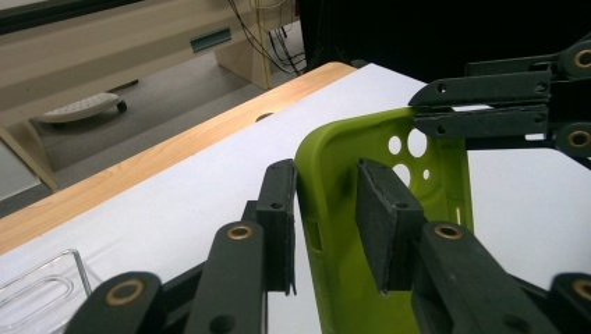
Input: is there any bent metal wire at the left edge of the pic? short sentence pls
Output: Yes, there's a bent metal wire piece at the lower left.
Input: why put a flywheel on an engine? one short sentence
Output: It stores rotational energy to smooth out the engine's speed between power strokes.
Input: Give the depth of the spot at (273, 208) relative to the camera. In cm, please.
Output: About 7 cm from the camera.
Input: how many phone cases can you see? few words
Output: Just one.
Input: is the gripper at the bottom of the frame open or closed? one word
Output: Open
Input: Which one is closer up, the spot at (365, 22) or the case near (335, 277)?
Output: Looks like the case near (335, 277).
